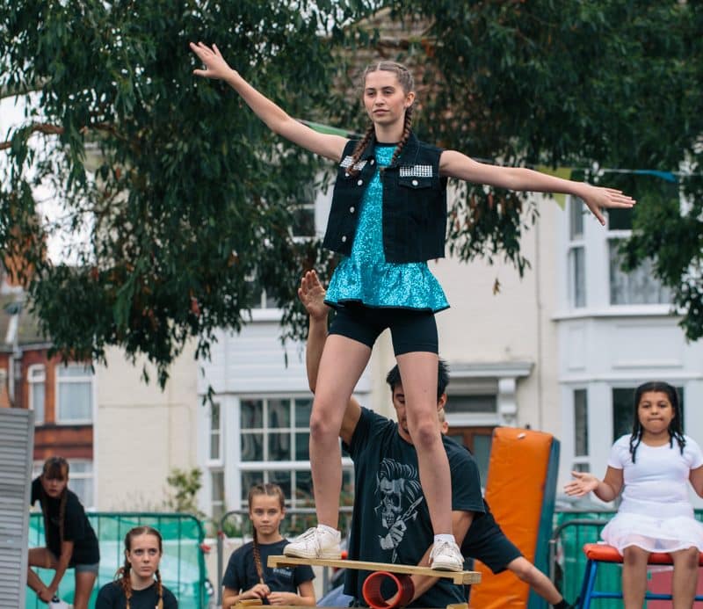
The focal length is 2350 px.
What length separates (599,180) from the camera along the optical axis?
64.9 ft

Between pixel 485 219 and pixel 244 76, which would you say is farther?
pixel 485 219

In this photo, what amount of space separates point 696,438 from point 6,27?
21.6 metres

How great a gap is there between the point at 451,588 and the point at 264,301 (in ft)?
91.0

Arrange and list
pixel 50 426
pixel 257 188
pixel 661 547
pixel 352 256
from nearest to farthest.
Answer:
pixel 352 256 < pixel 661 547 < pixel 257 188 < pixel 50 426

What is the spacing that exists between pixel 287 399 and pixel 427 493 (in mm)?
28745

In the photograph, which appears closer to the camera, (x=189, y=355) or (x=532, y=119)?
(x=532, y=119)

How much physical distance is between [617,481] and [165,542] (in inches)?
243

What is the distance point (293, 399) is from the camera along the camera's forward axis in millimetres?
36460

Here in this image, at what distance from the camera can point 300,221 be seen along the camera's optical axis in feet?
66.7

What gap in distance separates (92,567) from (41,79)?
3.60m

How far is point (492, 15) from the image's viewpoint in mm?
18155

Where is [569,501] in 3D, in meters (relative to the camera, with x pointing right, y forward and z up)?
(2.60, 27.92, -2.34)

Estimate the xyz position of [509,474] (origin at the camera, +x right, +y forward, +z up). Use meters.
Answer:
(0.88, 13.11, -0.95)

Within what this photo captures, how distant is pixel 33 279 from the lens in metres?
19.0

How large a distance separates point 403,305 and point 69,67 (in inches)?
267

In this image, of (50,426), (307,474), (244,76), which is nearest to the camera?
(244,76)

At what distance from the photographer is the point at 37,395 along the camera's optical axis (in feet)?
201

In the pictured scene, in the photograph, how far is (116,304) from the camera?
16.7 m

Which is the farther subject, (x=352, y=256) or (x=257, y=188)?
(x=257, y=188)

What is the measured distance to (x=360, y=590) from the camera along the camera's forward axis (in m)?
8.42

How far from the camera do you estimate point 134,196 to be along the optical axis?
1648 cm

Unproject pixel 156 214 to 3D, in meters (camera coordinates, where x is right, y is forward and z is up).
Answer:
(-1.34, 16.16, 0.62)
